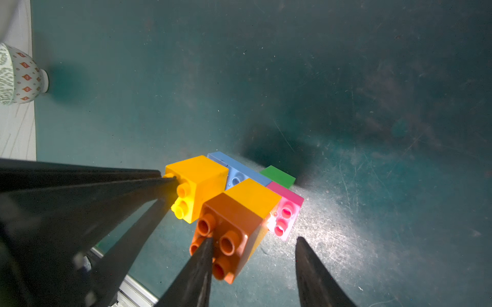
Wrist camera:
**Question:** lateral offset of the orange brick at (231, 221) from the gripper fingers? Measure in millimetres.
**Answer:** 9 mm left

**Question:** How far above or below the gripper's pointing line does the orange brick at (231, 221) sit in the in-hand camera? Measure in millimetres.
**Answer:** 20 mm up

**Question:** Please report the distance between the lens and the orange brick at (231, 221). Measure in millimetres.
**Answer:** ~86 mm

